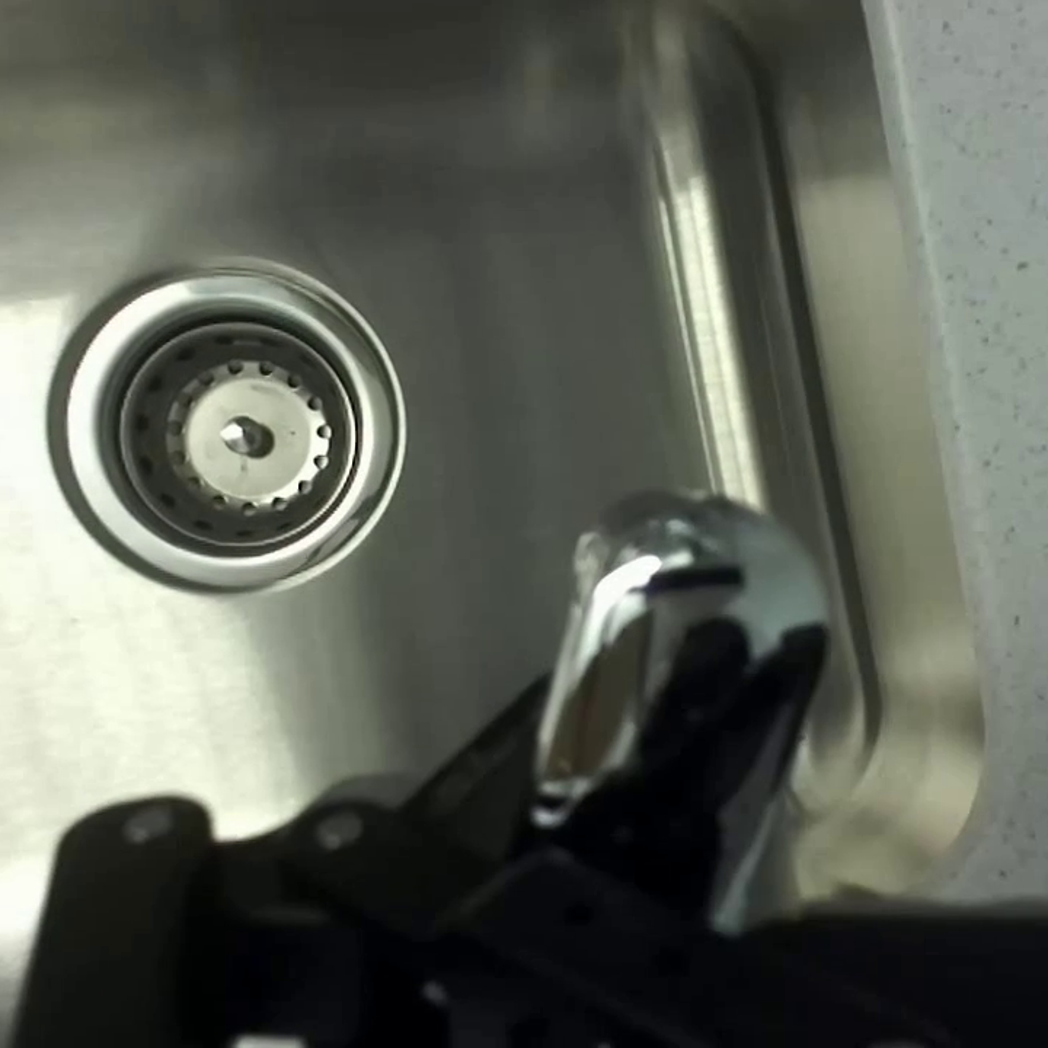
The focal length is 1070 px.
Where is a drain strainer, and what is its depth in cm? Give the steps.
Position in the image: (236, 395)
Endpoints: (63, 428), (402, 428)
Span in pixels = 402 − 63 = 339 px
Real span ≈ 11.8 cm
Distance from the camera = focal length × real span / span in pixels = 1070 × 11.8 / 339 = 37.2 cm
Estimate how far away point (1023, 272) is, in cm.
26.9
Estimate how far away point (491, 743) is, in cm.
12.5
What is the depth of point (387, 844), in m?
0.110
